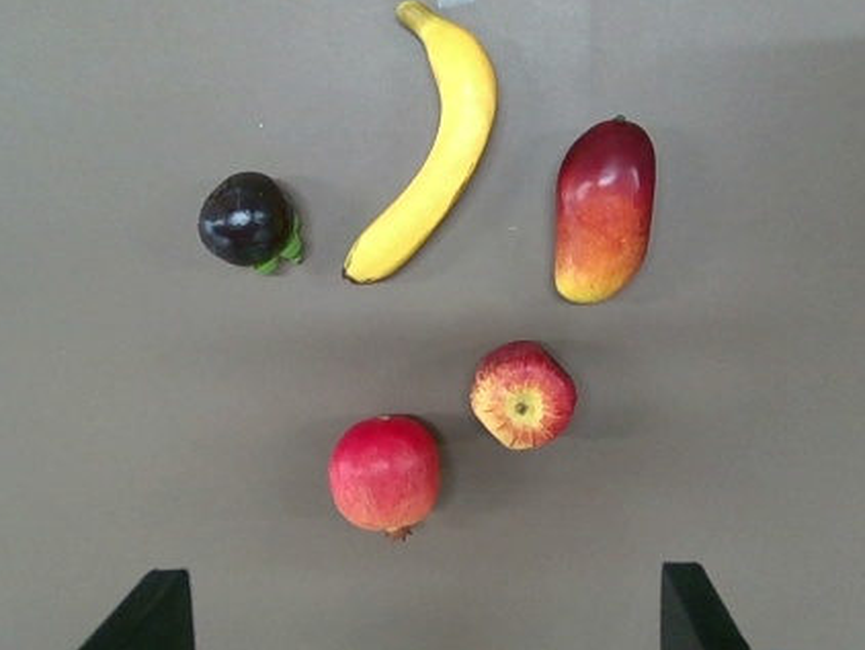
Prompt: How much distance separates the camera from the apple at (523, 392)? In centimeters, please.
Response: ~51.4 cm

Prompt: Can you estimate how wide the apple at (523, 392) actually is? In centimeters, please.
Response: ~6.9 cm

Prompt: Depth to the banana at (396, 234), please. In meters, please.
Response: ~0.521 m

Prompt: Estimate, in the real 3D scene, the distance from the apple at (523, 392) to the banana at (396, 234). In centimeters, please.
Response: ~13.2 cm

